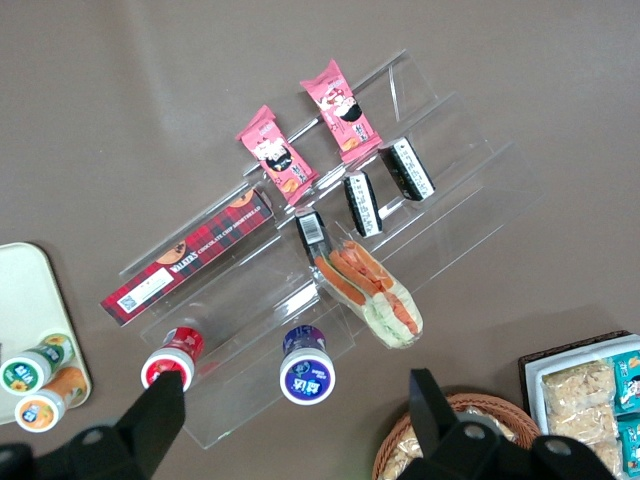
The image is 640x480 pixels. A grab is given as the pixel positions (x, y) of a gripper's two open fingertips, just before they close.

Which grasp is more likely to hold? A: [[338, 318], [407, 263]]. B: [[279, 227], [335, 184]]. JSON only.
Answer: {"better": "A", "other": "off_balance"}

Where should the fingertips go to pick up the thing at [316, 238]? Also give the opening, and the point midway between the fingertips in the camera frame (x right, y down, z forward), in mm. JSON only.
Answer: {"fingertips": [[348, 321], [400, 267]], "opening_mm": 72, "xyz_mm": [48, 52, 370]}

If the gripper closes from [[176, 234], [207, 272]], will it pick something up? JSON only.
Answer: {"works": true}

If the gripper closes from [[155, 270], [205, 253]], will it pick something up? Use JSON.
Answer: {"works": false, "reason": "too_narrow"}

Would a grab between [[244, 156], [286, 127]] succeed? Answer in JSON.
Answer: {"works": true}

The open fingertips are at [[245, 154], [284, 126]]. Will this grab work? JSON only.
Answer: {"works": true}

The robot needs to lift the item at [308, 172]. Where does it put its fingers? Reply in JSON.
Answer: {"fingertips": [[245, 163], [290, 125]]}

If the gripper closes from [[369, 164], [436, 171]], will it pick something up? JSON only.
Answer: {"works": true}

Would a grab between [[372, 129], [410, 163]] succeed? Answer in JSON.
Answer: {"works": false, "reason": "finger_hits_object"}

